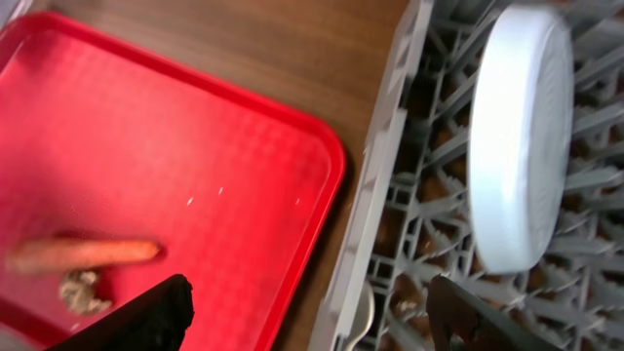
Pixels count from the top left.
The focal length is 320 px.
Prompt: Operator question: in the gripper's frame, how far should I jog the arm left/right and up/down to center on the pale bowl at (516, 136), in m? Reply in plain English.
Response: To center the pale bowl at (516, 136) on the tool axis, the gripper moves 0.103 m to the right and 0.023 m up.

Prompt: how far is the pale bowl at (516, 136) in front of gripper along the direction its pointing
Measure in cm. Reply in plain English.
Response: Along the gripper's pointing direction, the pale bowl at (516, 136) lies ahead of the fingertips by 7.9 cm.

